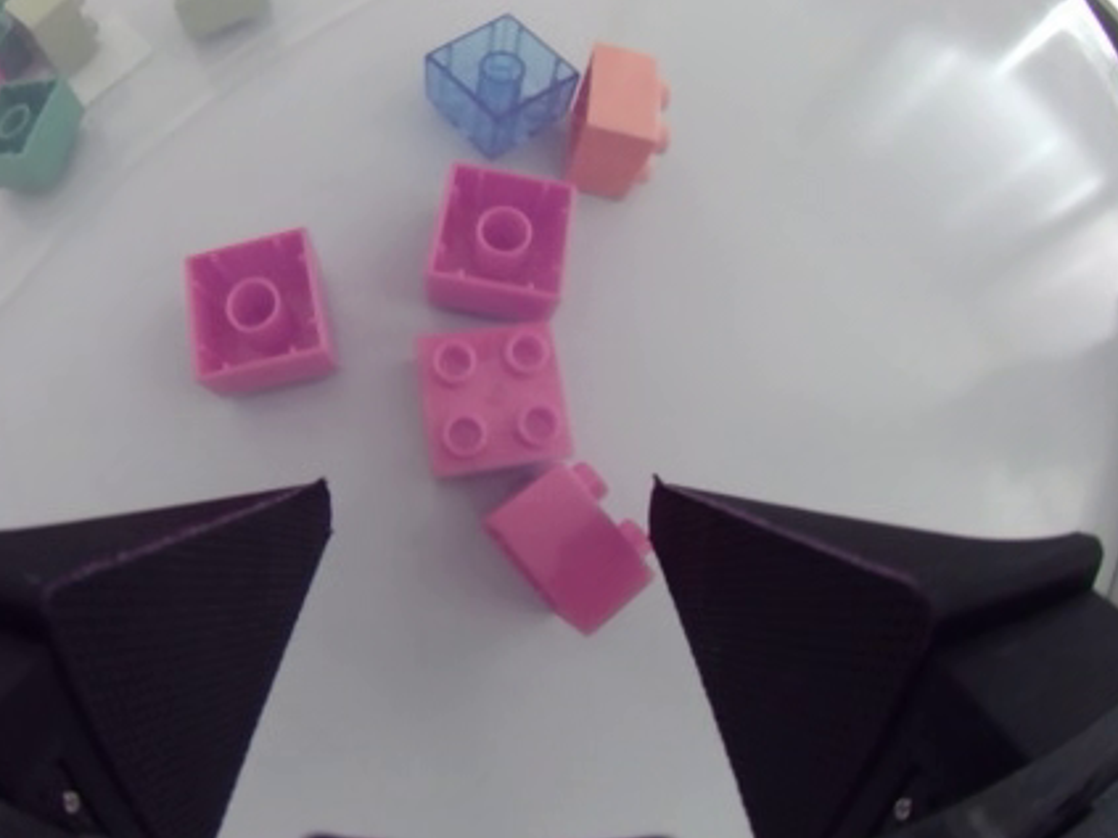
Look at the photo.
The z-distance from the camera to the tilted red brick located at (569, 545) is 0.112 meters.
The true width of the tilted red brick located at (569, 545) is 0.021 meters.
